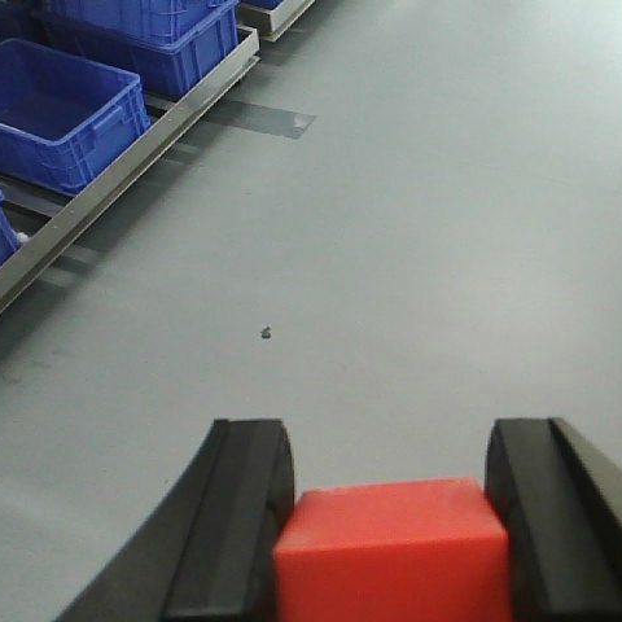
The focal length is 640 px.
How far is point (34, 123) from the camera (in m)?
1.729
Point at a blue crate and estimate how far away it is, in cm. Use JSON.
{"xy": [56, 115], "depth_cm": 175.3}
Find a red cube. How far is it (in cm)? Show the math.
Position in the image: (414, 551)
Edge pixels: (275, 550), (507, 550)
Size in pixels = 507 - 275 = 232 px
Actual size ~ 3.5 cm
Distance from the camera = focal length * actual size / size in pixels = 640 * 3.5 / 232 = 9.7 cm
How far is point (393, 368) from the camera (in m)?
1.353
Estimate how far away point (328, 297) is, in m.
1.514
